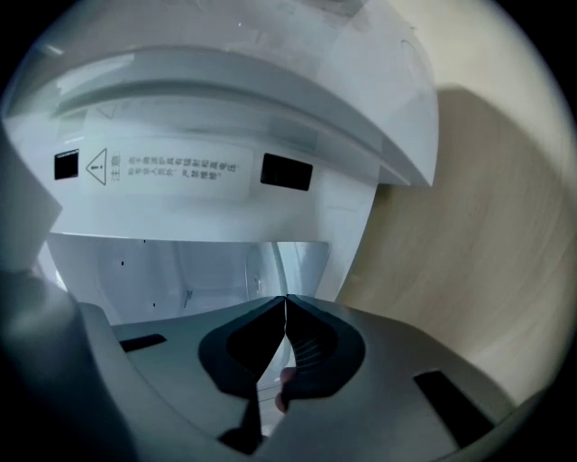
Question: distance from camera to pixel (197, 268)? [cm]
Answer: 29.5

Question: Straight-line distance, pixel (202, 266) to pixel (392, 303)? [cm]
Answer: 36.3

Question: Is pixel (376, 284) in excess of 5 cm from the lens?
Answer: yep

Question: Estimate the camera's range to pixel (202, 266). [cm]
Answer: 29.9

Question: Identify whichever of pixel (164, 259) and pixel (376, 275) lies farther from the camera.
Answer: pixel (164, 259)

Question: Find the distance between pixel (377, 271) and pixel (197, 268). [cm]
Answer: 36.0

